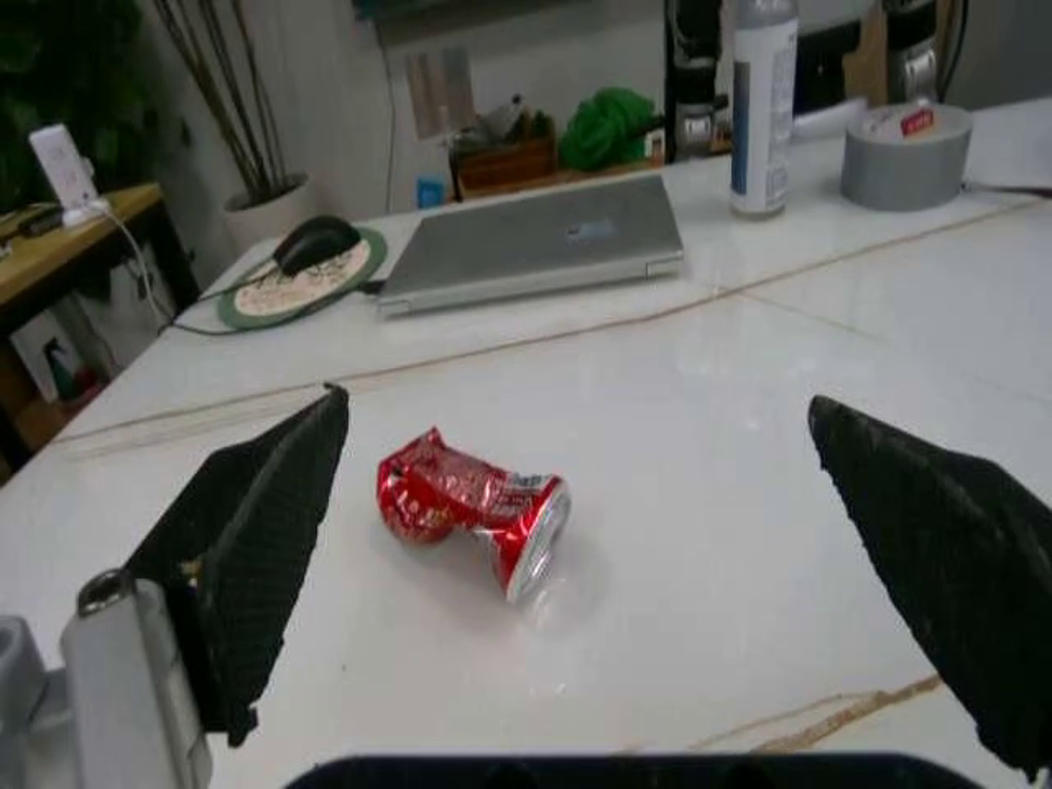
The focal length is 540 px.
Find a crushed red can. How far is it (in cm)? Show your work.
Position in the image: (436, 492)
Endpoints: (378, 471), (552, 546)
Size in pixels = sqrt((552 - 378)^2 + (546 - 471)^2) = 189 px
Physical size ≈ 11.4 cm
Distance = focal length * physical size / size in pixels = 540 * 11.4 / 189 = 32.6 cm
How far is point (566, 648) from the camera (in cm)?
26.8
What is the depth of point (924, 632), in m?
0.09
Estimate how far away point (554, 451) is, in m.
0.37
